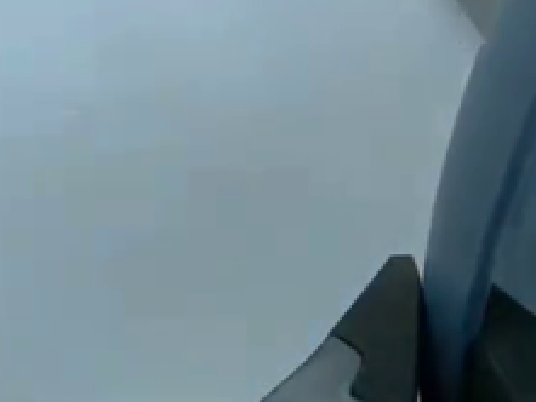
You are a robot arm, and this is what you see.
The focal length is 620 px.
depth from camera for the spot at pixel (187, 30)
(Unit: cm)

30.2 centimeters

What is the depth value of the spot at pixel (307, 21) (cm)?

33.0 centimeters

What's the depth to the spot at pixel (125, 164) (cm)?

28.0 centimeters

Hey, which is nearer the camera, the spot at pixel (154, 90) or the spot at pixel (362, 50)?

the spot at pixel (154, 90)

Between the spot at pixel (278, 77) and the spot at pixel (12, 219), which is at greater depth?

the spot at pixel (278, 77)

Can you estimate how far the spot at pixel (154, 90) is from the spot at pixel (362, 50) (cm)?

12.0 centimeters

